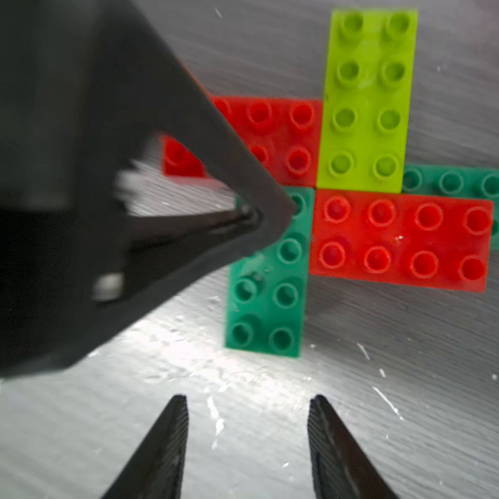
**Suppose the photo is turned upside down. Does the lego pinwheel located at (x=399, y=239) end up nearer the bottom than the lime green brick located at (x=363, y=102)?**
no

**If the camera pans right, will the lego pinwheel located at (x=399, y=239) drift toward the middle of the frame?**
yes

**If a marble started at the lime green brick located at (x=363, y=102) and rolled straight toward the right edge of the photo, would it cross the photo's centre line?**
no

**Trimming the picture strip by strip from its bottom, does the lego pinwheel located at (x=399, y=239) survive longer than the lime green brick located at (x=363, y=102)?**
no

